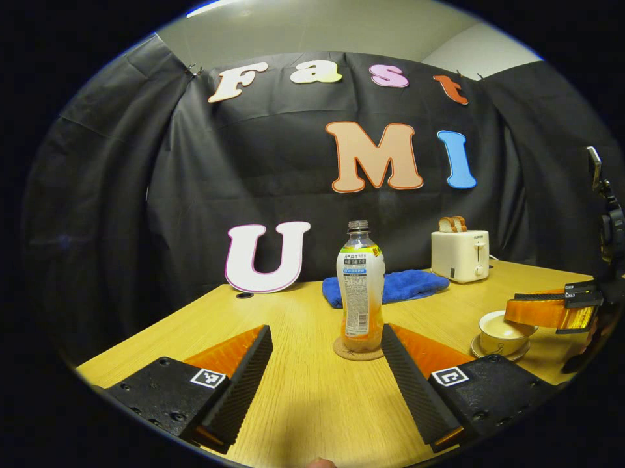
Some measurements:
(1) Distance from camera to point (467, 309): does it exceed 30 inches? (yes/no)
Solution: No
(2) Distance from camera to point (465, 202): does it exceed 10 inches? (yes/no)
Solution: Yes
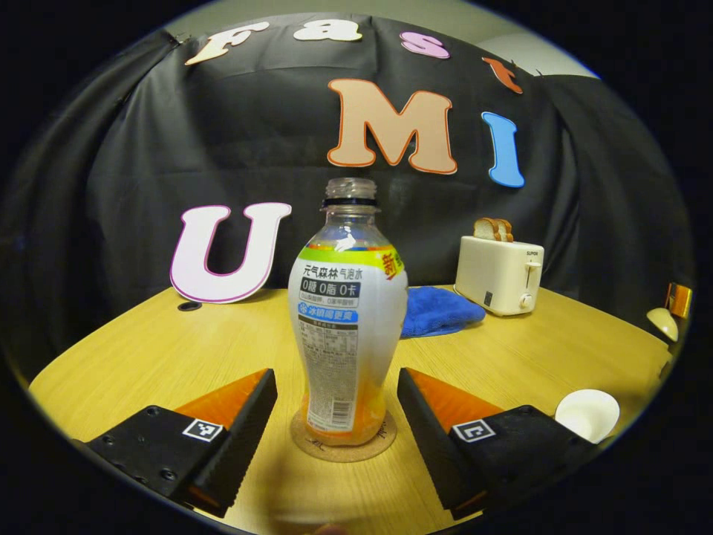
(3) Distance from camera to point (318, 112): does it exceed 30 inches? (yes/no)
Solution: No
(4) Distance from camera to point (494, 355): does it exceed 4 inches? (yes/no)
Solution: Yes
